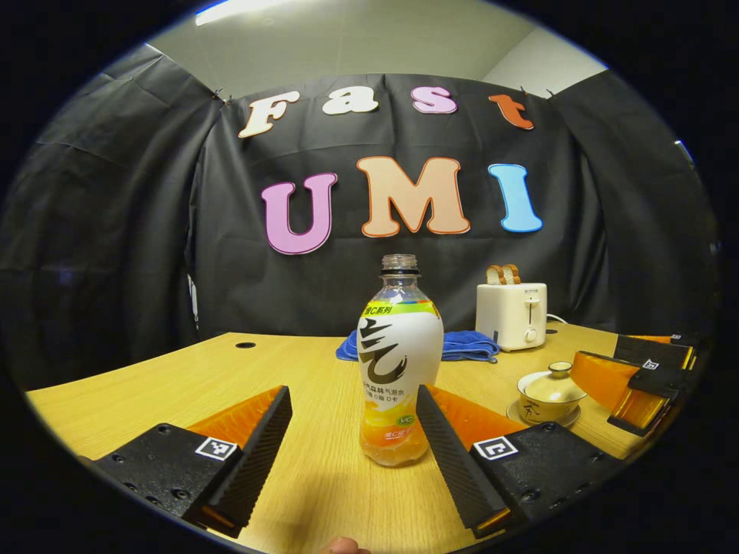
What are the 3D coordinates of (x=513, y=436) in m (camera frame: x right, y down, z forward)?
(0.059, 0.071, 0.065)

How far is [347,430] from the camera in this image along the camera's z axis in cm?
21.8

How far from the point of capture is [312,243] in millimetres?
716

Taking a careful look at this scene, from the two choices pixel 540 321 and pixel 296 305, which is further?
pixel 296 305

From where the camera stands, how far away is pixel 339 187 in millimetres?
708

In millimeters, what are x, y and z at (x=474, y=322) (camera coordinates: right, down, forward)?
(319, 152, 686)

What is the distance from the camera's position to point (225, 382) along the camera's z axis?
0.321 metres

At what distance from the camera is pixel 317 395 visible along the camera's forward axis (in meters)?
0.309

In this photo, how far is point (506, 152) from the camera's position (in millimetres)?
720

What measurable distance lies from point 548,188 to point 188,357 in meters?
1.271

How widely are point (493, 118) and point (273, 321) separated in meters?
1.220

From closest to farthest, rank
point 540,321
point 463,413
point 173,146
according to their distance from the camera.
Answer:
point 463,413
point 540,321
point 173,146

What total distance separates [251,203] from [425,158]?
1.955ft

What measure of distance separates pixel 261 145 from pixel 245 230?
0.382m

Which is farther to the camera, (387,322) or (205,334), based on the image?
(205,334)

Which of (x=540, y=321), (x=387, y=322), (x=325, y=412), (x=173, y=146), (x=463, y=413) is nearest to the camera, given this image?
(x=463, y=413)

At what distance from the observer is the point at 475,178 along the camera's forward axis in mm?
710

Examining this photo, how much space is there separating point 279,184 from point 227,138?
1.208 ft

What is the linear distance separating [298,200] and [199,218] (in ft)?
1.184

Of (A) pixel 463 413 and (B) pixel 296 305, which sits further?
(B) pixel 296 305

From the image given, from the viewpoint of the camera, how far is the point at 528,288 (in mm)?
434

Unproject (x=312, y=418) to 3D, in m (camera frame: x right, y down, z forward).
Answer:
(-0.065, 0.191, 0.243)

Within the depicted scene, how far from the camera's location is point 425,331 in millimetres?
150
